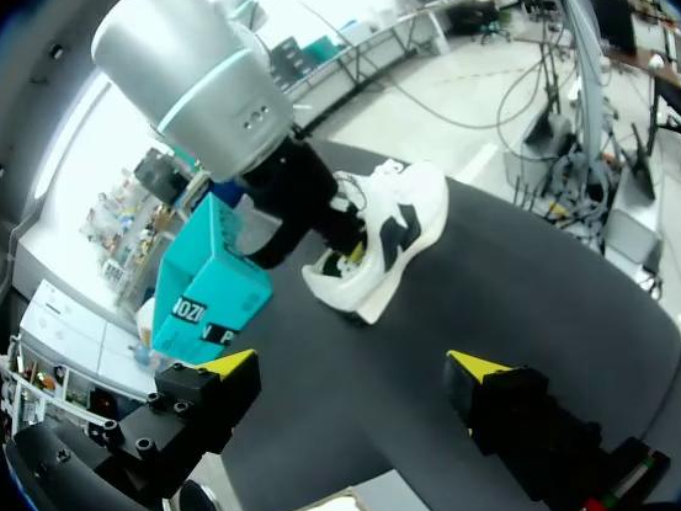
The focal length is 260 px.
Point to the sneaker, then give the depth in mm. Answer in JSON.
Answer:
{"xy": [377, 245], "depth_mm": 329}

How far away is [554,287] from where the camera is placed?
0.236m

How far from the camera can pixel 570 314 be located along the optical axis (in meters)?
0.208

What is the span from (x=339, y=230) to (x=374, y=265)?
7.5cm

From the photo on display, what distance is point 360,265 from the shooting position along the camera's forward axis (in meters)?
0.335

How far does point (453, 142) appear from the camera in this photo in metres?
1.618

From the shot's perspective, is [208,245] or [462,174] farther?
[462,174]

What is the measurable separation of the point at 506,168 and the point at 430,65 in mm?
2680

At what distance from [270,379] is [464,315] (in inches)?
13.38

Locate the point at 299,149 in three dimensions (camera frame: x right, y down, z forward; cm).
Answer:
(-3.6, -9.3, 21.3)

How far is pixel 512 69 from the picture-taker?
1.695 m

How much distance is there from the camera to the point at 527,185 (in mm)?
868

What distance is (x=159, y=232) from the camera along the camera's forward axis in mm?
2259

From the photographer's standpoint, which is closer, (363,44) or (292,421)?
(292,421)

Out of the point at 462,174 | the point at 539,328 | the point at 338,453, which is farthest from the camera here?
the point at 462,174

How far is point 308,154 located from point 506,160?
108.7 cm

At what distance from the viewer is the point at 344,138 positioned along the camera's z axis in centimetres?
253.2

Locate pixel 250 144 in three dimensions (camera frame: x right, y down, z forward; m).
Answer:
(-0.066, -0.080, 0.169)
